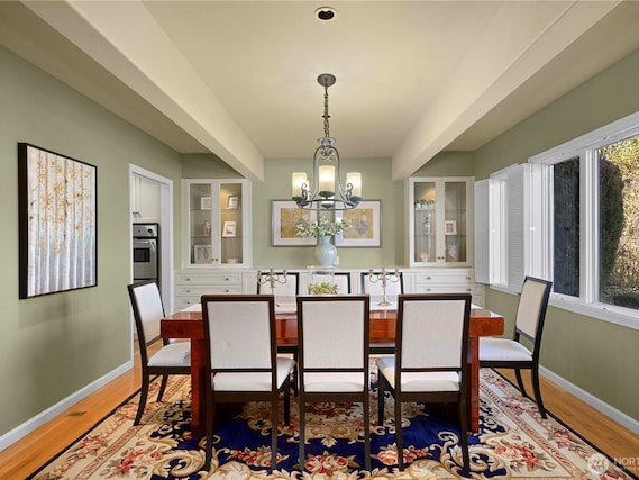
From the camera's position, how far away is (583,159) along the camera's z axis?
3039 mm

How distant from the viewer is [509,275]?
409cm

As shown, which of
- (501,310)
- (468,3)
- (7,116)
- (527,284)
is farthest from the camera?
(501,310)

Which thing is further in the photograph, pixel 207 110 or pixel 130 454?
pixel 207 110

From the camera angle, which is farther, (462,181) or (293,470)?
(462,181)

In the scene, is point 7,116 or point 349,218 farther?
point 349,218

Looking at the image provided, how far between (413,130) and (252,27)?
2.28m

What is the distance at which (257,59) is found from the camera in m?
2.61

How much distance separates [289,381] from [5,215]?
202cm

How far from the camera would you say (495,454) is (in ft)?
7.27

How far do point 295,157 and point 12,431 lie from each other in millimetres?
4092

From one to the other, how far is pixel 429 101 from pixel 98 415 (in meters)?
3.58

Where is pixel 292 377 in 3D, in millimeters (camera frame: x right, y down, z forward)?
(-226, 1165, 3313)

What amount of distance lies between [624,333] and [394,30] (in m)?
2.46

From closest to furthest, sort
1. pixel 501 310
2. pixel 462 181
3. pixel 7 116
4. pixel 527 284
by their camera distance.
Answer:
1. pixel 7 116
2. pixel 527 284
3. pixel 501 310
4. pixel 462 181

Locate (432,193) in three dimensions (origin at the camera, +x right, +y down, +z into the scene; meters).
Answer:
(1.54, -0.62, 5.21)

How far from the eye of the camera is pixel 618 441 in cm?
232

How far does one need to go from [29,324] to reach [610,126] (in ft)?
13.6

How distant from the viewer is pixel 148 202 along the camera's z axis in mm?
5376

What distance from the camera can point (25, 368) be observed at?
2582 millimetres

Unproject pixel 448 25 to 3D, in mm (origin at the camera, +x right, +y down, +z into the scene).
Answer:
(739, -1225, 2199)

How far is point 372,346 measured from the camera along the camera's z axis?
3.26m

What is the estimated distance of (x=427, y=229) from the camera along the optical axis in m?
5.22
